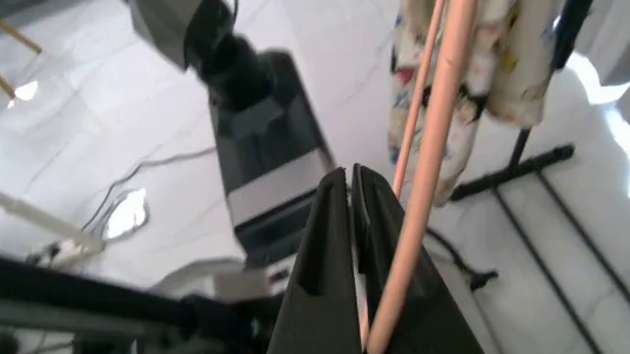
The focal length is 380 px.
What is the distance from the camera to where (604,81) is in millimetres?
1160

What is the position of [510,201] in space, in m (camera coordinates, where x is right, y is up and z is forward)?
(0.587, -0.074, 1.129)

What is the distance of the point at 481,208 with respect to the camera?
45.22 inches

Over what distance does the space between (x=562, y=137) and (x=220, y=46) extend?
1.125 meters

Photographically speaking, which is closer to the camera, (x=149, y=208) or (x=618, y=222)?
(x=618, y=222)

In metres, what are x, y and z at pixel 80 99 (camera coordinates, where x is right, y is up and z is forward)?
(-1.192, 0.394, 1.940)

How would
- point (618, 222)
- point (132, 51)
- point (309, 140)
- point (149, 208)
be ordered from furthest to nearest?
point (132, 51), point (149, 208), point (618, 222), point (309, 140)

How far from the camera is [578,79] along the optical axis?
1222 millimetres

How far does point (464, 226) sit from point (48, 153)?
6.143 feet

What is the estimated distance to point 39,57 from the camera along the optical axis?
7.660ft

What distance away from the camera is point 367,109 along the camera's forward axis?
140.7 cm

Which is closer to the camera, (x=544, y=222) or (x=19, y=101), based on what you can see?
(x=544, y=222)

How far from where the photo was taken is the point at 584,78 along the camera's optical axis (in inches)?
47.70

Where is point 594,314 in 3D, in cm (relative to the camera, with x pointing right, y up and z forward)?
(70.0, -34.5, 92.5)

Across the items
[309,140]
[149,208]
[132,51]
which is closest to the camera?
[309,140]

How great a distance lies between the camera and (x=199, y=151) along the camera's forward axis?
1471mm

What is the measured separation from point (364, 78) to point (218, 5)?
3.600 feet

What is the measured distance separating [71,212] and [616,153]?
1.950 m

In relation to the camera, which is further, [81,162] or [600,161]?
[81,162]

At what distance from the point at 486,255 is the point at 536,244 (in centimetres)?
13.9

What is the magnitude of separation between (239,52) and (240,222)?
0.219 metres

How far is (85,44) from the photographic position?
220.8 cm

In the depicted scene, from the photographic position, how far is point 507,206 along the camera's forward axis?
1120mm
